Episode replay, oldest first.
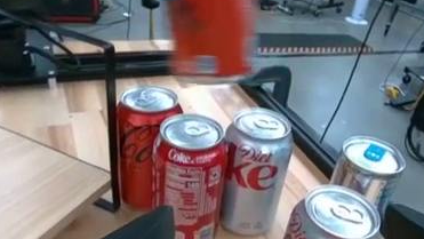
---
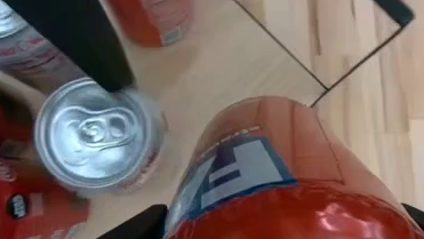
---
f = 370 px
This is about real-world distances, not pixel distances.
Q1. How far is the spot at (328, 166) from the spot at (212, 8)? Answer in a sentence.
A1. The actual distance between the spot at (328, 166) and the spot at (212, 8) is close to 0.9 feet.

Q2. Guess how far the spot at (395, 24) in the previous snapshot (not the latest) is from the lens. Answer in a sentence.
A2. From the lens, the spot at (395, 24) in the previous snapshot (not the latest) is about 14.1 feet away.

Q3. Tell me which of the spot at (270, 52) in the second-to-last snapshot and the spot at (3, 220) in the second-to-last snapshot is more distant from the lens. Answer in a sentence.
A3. Measured from the camera, the farther of the spot at (270, 52) in the second-to-last snapshot and the spot at (3, 220) in the second-to-last snapshot is the spot at (270, 52) in the second-to-last snapshot.

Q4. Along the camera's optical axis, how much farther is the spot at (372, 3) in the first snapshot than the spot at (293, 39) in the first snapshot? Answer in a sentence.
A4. Behind the spot at (293, 39) in the first snapshot, at a greater camera distance, sits the spot at (372, 3) in the first snapshot, by 2.9 feet.

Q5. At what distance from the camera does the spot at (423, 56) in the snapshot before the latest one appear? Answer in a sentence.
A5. The distance from the camera to the spot at (423, 56) in the snapshot before the latest one is 11.6 feet.

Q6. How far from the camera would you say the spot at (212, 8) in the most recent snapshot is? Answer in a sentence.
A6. The spot at (212, 8) in the most recent snapshot is at a depth of 1.1 feet.

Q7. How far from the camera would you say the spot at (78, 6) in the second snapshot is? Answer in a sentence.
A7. The camera sees the spot at (78, 6) in the second snapshot at a depth of 0.3 feet.

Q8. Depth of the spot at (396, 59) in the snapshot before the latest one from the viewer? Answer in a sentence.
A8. The camera depth at the spot at (396, 59) in the snapshot before the latest one is 11.4 feet.

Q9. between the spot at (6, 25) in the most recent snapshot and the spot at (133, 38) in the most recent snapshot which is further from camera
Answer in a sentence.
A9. Between the spot at (133, 38) in the most recent snapshot and the spot at (6, 25) in the most recent snapshot, the one that lies farther from the camera is the spot at (133, 38) in the most recent snapshot.

